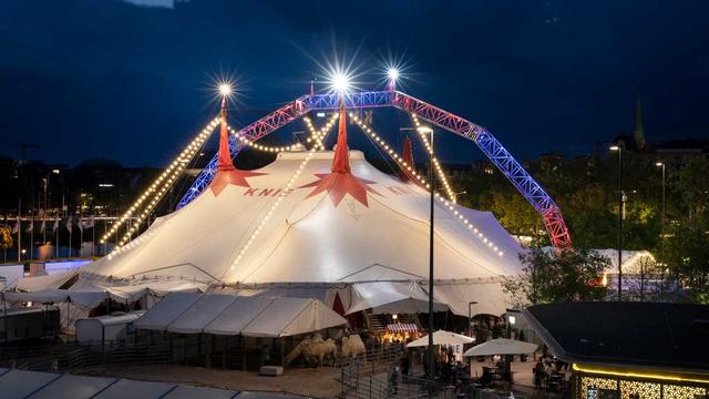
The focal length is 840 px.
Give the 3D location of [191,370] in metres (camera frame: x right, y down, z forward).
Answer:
(-6.01, 6.29, 30.75)

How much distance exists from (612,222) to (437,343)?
3252 centimetres

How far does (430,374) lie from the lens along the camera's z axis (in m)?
22.3

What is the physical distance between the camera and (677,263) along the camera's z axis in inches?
1411

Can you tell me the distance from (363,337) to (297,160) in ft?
52.3

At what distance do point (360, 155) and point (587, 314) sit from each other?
3088cm

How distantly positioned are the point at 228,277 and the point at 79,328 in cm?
814

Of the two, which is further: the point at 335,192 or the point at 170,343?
the point at 335,192

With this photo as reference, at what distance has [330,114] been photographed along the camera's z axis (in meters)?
52.6

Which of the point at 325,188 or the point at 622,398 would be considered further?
the point at 325,188

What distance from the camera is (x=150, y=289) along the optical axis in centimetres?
3753

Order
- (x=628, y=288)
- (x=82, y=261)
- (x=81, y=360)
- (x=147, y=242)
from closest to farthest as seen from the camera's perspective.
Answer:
(x=81, y=360) → (x=628, y=288) → (x=147, y=242) → (x=82, y=261)

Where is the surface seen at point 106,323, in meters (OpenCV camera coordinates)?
(-9.57, 4.78, 32.34)

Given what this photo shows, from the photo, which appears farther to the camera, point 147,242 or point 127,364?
point 147,242

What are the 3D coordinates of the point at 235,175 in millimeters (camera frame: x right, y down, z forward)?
(-6870, -1374, 48250)

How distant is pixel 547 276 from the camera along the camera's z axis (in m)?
32.0

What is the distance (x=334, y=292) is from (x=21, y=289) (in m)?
17.4

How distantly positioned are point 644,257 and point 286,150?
21.8 metres

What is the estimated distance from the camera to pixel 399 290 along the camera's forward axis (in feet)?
119

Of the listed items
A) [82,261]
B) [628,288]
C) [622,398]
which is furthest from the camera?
[82,261]

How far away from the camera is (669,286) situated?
33.2m

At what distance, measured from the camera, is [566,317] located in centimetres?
1914

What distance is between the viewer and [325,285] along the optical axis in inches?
1432
